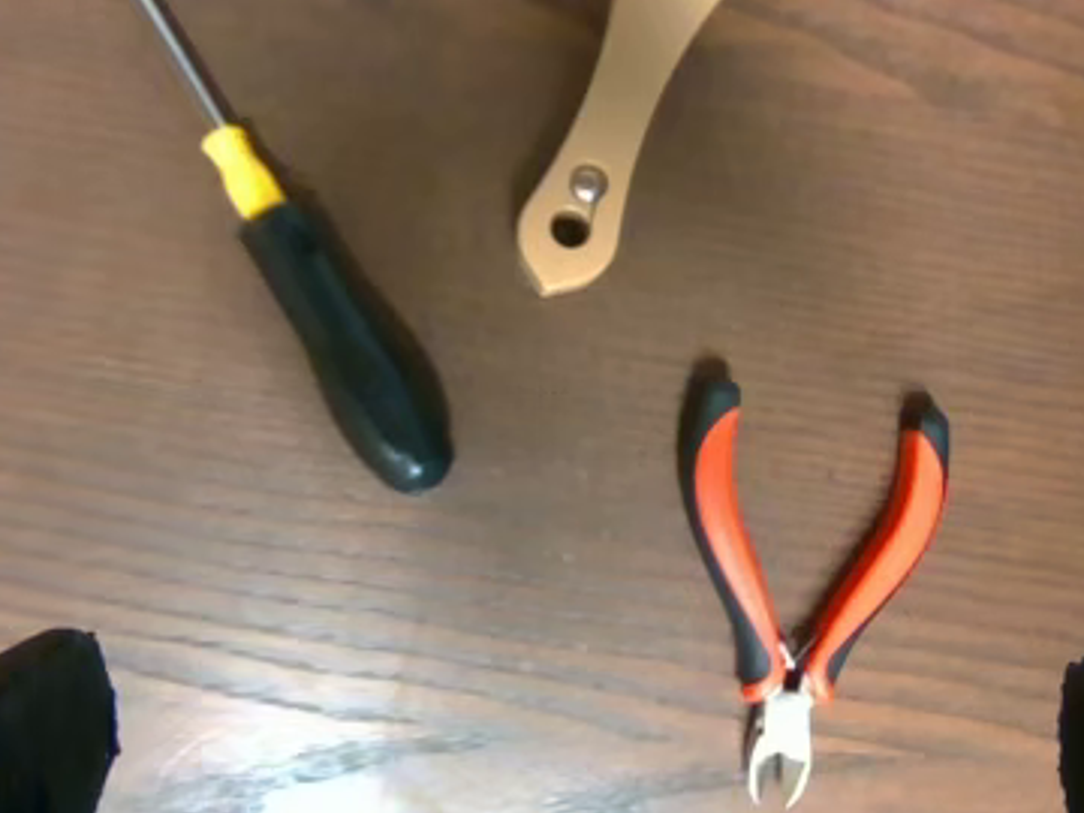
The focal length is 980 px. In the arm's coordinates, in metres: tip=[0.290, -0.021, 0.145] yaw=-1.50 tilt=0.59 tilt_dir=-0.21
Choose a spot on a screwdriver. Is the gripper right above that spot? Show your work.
Screwdriver: at (362, 356)
Spot straight below the gripper: (481, 545)
Error right in the image ≈ -0.029 m
Error up in the image ≈ 0.045 m
Image right, in the arm's axes = (cos(yaw), sin(yaw)) = (cos(-1.50), sin(-1.50)) = (0.071, -0.997)
Image up, in the arm's axes = (-sin(yaw), cos(yaw)) = (0.997, 0.071)
Move = error right × image right + error up × image up = -0.029 × (0.071, -0.997) + 0.045 × (0.997, 0.071) = (0.043, 0.032) m
New position = tip + move = (0.290, -0.021) + (0.043, 0.032) = (0.333, 0.011) m
Length of the move = √(0.043² + 0.032²) = 0.054 m
Lined up (within 0.02 m)? 0.054 ≥ 0.02, so no
